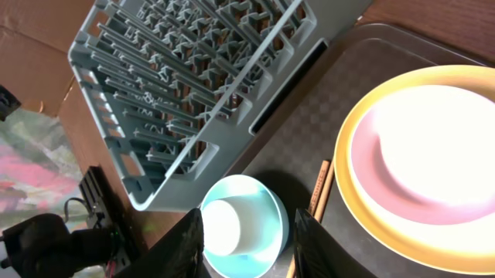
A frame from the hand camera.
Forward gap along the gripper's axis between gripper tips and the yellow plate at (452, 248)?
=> Around 89 mm to go.
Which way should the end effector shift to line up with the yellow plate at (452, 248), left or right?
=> Right!
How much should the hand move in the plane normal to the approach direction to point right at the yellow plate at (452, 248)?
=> Shift 183 mm right and 109 mm down.
